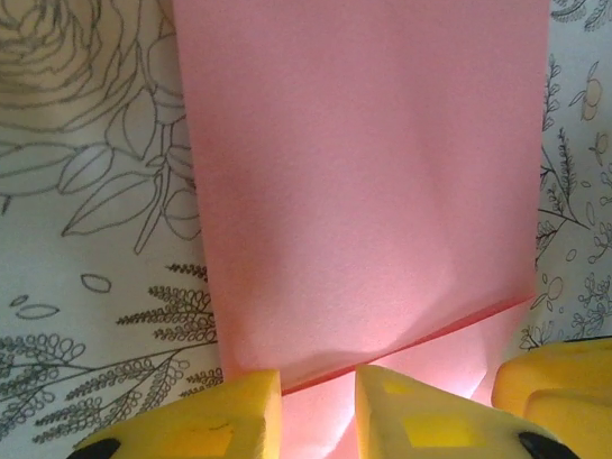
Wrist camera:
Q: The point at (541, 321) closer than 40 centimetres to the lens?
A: Yep
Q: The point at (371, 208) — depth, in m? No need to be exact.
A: 0.10 metres
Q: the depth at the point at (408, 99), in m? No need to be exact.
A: 0.10 metres
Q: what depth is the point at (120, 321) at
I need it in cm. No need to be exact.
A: 8 centimetres
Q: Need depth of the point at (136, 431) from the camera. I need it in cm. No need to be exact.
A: 7 centimetres
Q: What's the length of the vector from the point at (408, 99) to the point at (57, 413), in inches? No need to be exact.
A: 4 inches
